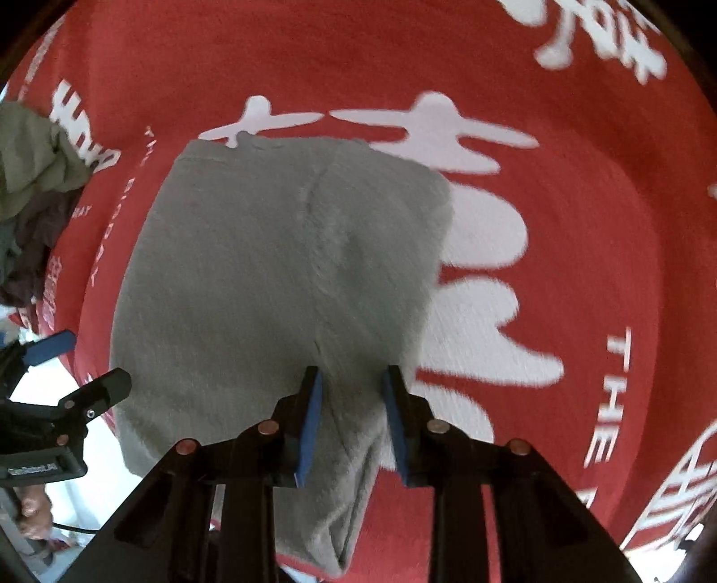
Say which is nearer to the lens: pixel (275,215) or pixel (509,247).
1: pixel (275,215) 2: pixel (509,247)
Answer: 1: pixel (275,215)
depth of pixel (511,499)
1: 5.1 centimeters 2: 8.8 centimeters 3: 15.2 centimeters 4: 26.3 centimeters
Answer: 1: 5.1 centimeters
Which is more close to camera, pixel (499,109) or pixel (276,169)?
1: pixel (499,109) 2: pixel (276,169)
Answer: 2: pixel (276,169)
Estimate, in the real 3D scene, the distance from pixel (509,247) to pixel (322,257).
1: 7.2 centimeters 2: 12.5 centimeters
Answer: 2: 12.5 centimeters
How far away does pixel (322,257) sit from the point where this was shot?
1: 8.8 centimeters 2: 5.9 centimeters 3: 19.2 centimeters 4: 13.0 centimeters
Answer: 4: 13.0 centimeters
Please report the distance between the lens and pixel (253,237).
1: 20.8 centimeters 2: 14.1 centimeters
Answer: 2: 14.1 centimeters
